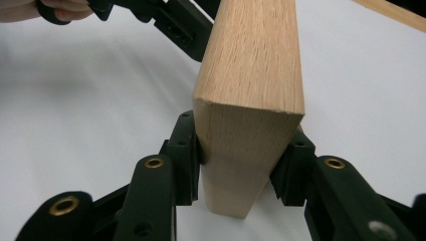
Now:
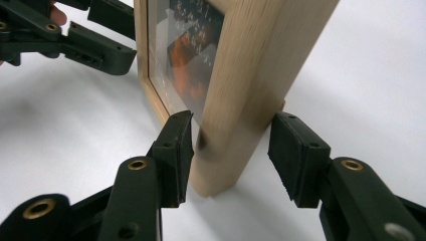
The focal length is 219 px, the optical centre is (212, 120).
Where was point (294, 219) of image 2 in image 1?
hidden
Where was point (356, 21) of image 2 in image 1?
[396, 80]
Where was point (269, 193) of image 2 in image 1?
hidden
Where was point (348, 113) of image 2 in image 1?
[377, 156]
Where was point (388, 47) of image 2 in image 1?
[420, 110]
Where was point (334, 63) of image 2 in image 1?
[371, 110]
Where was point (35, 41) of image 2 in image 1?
moved
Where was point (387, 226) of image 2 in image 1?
on the gripper
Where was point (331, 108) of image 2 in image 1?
[363, 147]
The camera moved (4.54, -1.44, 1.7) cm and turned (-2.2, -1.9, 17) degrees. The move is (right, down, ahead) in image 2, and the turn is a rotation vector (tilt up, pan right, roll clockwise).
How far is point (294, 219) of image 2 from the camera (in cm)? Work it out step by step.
Match in image 1: hidden, so can't triangulate
Estimated depth ≈ 13.0 cm
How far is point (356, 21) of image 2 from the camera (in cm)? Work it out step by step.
Match in image 1: (396, 80)
Lens distortion: small
Without the rotation = (396, 80) rotated by (2.2, 1.9, -17) degrees = (389, 15)
Disparity in x = 389 − 356 = 33 px
Pixels from centre = 389 − 212 = 177 px
Depth = (focal length × move right − pixels from centre × move ahead) ÷ disparity = (219 × 4.54 − 177 × 1.7) ÷ 33 = (994.26 − 300.9) ÷ 33 = 693.36 ÷ 33 = 21.0 cm
